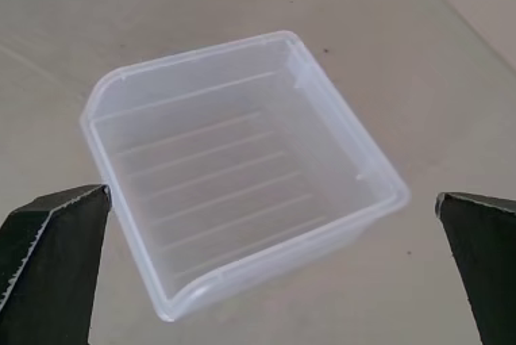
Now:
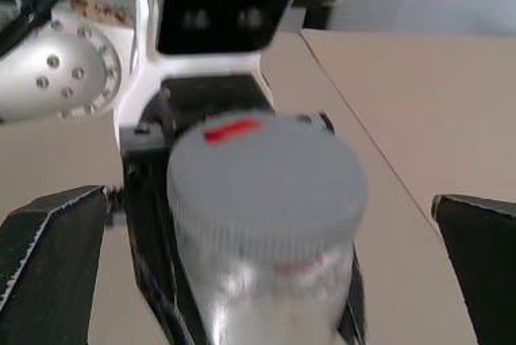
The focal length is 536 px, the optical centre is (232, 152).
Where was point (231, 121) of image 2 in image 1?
out of view
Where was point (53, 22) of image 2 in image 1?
out of view
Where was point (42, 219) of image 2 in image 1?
on the gripper
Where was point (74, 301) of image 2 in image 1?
on the gripper
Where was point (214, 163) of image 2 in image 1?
out of view
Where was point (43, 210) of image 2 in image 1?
on the gripper
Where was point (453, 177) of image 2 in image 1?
out of view
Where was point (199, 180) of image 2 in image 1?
out of view
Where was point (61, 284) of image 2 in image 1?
on the gripper
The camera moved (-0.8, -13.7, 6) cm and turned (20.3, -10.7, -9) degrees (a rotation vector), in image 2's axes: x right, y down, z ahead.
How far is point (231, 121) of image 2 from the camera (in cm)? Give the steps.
In image 1: out of view, so can't triangulate
Depth by eye ≈ 15.0 cm
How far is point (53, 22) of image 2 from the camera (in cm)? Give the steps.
In image 1: out of view, so can't triangulate
Depth by eye ≈ 23.7 cm
